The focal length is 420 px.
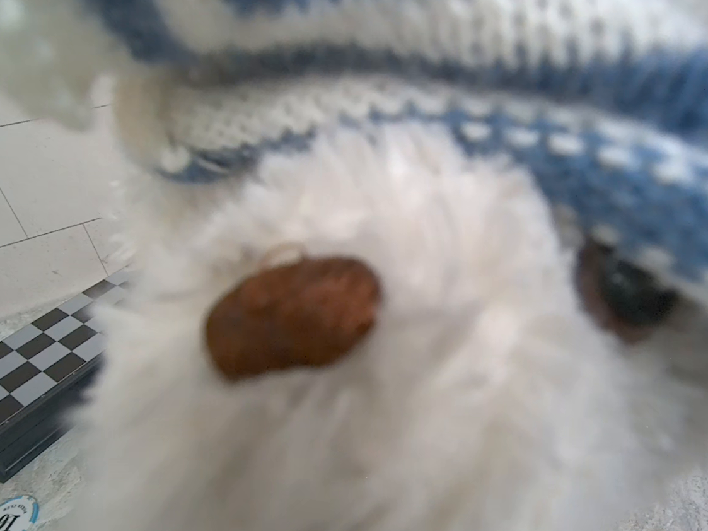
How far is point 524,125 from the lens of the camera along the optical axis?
0.164 ft

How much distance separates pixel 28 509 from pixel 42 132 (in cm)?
37.6

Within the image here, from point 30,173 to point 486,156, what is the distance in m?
0.612

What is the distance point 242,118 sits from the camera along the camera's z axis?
0.057 meters

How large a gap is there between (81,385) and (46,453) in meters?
0.057

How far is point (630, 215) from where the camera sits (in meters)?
0.048

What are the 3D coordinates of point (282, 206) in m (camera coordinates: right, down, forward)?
(-0.009, -0.007, 0.056)

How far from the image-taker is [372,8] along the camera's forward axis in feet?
0.158

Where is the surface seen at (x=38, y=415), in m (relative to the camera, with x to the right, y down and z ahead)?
(-0.267, 0.118, 0.367)

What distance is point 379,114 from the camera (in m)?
0.053

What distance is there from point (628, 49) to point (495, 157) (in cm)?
1.7

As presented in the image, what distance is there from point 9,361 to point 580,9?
1.706 feet

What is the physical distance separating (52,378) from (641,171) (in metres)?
0.469

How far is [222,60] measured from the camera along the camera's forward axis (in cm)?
5.7

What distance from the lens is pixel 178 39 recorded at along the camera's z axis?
0.056 metres

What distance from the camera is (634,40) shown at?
0.151 ft

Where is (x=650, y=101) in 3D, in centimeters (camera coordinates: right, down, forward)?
(3.3, -1.7, 4.6)

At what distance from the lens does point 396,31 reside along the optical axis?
0.049m
